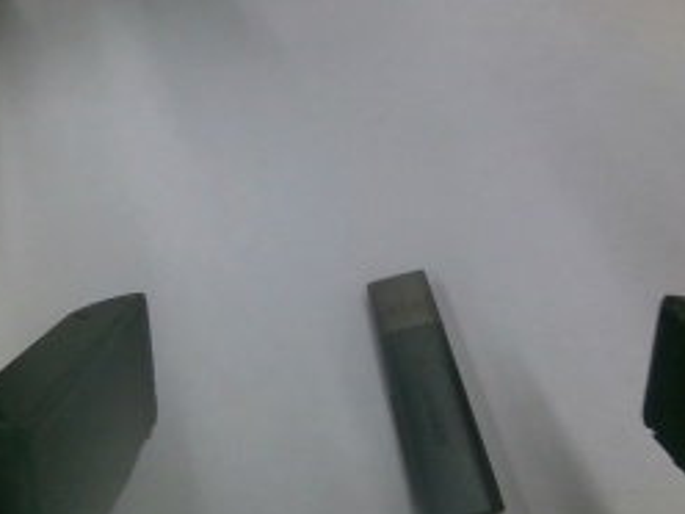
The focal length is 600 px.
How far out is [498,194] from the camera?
0.17 meters

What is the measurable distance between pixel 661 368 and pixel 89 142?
184mm

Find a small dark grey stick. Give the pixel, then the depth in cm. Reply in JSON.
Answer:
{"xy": [437, 404], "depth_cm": 13.7}

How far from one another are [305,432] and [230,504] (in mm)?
24

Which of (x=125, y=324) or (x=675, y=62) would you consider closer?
(x=125, y=324)

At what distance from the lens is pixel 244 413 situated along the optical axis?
15.1cm

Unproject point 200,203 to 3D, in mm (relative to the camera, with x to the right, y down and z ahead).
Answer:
(-43, -16, 185)

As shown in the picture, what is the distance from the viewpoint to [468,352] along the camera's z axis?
15.0 cm

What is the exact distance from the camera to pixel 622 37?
0.632ft

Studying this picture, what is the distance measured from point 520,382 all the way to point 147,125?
0.474 ft

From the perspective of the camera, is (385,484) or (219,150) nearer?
(385,484)

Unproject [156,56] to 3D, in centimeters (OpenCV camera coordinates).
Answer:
(-6.7, -7.2, 22.0)

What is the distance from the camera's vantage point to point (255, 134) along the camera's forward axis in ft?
0.64

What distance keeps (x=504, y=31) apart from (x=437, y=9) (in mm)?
25

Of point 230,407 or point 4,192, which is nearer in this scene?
point 230,407

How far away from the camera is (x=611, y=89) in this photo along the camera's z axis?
183mm

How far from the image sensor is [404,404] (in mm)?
139

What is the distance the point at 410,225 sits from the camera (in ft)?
0.56
